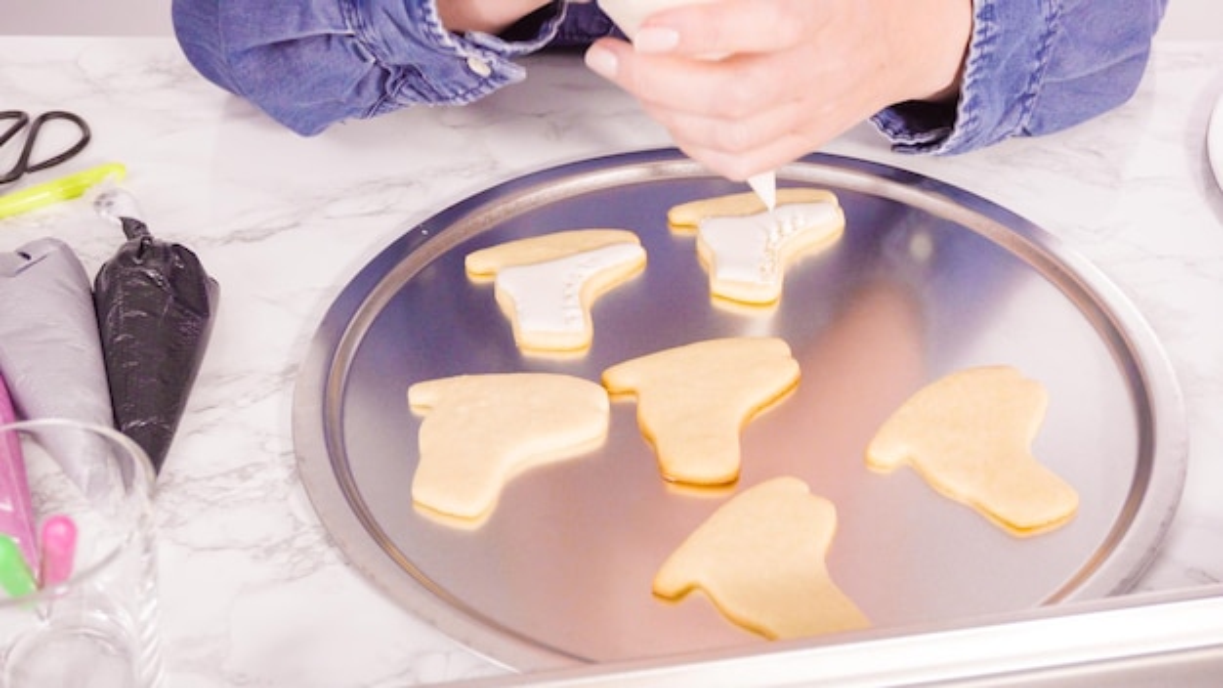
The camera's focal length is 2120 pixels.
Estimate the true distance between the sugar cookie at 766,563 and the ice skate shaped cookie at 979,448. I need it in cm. ~11.6 cm
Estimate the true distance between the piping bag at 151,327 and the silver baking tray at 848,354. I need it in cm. ~31.5 cm
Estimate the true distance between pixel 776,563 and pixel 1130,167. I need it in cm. ~36.6 cm
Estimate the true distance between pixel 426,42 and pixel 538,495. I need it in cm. ~26.2 cm
